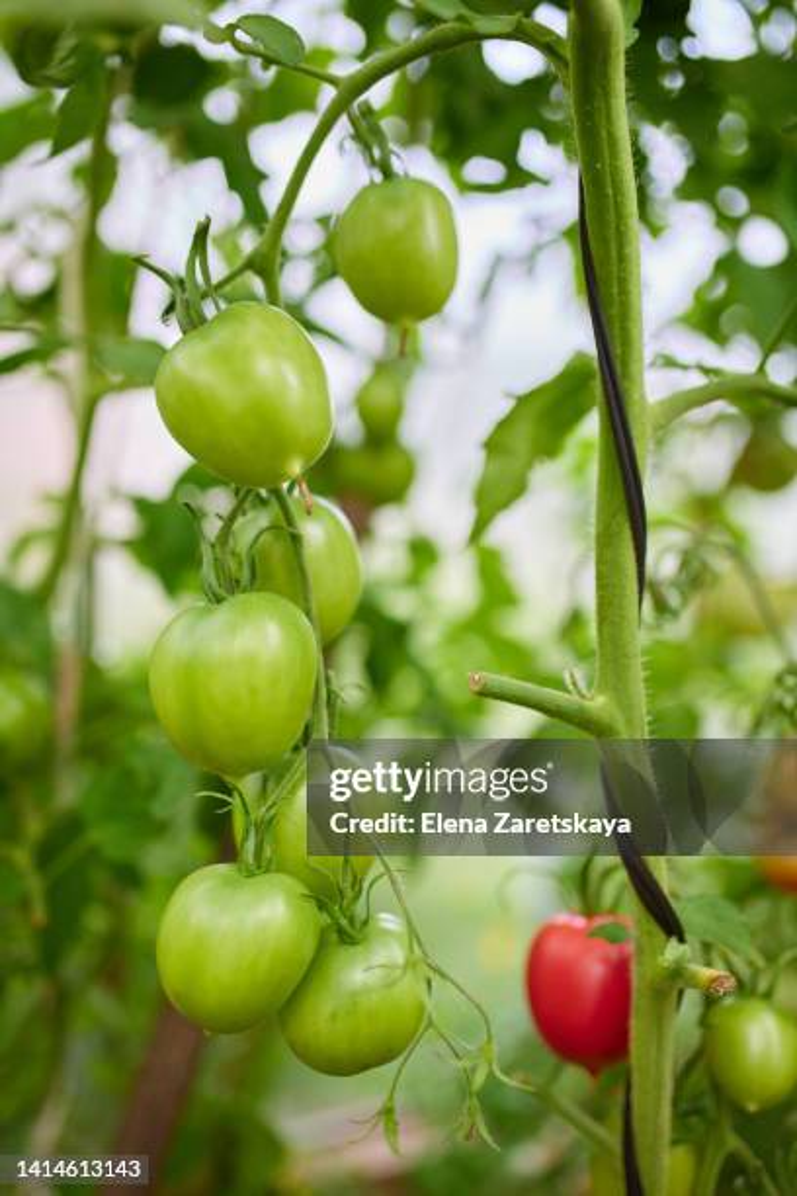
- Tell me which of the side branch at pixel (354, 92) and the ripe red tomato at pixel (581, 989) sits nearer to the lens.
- The side branch.
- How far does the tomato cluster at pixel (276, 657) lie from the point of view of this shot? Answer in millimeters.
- 687 millimeters.
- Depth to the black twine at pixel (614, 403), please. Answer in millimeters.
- 724 millimeters.
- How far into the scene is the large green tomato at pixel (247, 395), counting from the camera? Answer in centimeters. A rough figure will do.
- 68 centimeters.
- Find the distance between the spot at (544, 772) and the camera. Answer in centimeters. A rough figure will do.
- 85 centimeters.
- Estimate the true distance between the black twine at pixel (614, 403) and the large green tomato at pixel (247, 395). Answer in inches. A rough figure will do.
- 5 inches.
